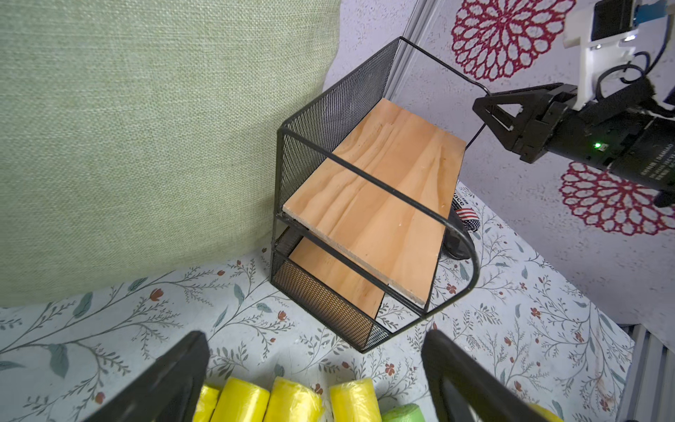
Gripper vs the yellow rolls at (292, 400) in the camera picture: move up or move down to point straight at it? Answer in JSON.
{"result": "down"}
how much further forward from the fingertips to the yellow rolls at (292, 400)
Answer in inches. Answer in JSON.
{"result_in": 3}
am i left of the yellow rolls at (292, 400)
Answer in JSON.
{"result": false}
